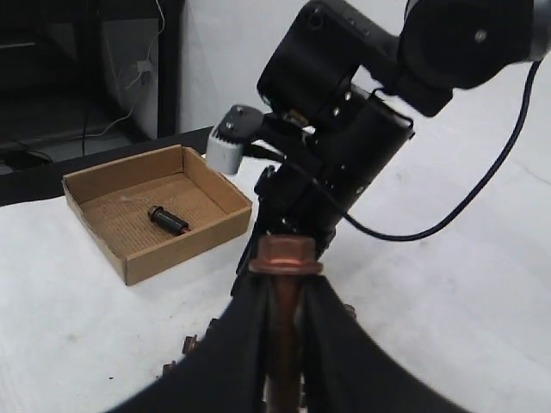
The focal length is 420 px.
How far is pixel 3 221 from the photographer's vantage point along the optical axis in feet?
1.517

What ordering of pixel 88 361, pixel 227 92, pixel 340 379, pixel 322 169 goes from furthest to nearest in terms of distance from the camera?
pixel 227 92
pixel 88 361
pixel 322 169
pixel 340 379

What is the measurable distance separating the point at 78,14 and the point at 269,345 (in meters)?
1.314

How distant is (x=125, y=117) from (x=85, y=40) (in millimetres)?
393

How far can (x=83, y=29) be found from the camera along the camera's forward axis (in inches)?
72.25

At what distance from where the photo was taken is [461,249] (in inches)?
21.58

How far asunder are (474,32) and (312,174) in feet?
0.411

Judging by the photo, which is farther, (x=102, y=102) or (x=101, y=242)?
(x=102, y=102)

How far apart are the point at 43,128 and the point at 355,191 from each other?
5.843 feet

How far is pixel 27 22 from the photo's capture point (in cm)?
112.7

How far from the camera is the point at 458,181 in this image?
0.683m

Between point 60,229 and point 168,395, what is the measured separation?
460 millimetres

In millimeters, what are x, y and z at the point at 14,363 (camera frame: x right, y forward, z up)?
(-210, 343, -141)

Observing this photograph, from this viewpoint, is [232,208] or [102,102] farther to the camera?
[102,102]

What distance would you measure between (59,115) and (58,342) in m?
1.704

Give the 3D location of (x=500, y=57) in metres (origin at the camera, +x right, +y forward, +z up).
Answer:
(0.119, 0.227, 0.069)

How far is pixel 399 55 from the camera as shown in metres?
0.247

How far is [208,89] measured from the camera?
53.45 inches

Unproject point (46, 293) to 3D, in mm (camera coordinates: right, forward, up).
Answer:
(-214, 400, -99)

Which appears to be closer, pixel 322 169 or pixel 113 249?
pixel 322 169

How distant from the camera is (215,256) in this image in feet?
1.547

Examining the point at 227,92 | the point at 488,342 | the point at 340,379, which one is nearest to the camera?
the point at 340,379

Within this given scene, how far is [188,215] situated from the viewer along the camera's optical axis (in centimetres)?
51.5
